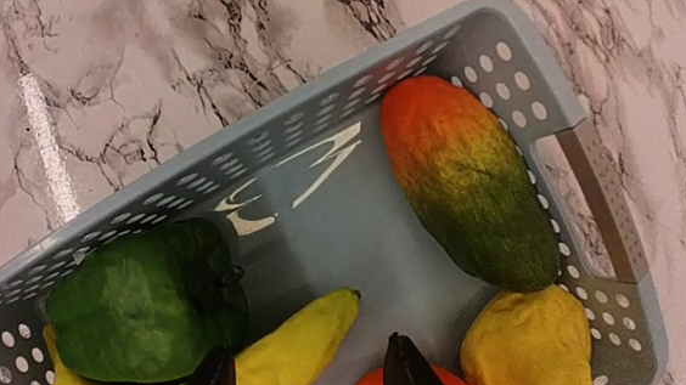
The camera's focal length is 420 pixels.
Query: Suppose the green pepper near [141, 306] and a cup placed at the exact middle of the image trade positions. Which way does the cup travel, left or right?
Result: Left.
Query: Looking from the camera, where would a wedge on the banana near [275, 361] stop it from drifting sideways into the green pepper near [141, 306], left or right?
Result: Left.
